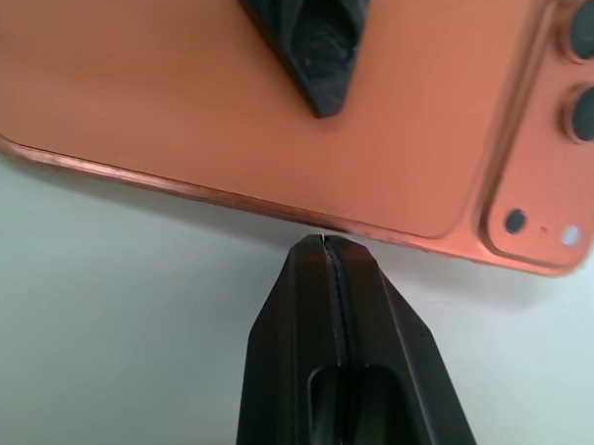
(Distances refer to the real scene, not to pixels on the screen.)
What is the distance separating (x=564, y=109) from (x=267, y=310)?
96 millimetres

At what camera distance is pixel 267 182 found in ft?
0.29

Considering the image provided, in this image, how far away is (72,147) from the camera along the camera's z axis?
78 millimetres

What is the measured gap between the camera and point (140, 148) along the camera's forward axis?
8.1 centimetres

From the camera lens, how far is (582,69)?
104 mm

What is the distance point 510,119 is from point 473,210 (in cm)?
2.7

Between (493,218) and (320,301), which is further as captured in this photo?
(493,218)

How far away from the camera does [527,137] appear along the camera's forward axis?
0.336ft

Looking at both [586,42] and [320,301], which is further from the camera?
[586,42]

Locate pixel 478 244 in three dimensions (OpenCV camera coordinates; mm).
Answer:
(50, 6, 108)

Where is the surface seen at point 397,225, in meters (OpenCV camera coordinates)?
(0.026, 0.001, 0.103)

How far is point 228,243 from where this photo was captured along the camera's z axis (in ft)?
0.32

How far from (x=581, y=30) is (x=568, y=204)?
45mm

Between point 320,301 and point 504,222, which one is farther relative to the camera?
point 504,222

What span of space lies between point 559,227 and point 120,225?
11.6cm

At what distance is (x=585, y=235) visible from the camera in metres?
0.11

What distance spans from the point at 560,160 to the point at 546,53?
28 millimetres

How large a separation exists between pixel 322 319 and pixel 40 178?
0.07 meters

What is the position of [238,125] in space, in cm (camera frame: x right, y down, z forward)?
(-1.3, -2.1, 8.5)

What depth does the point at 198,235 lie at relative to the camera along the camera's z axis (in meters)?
0.10

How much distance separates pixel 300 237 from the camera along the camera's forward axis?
108mm
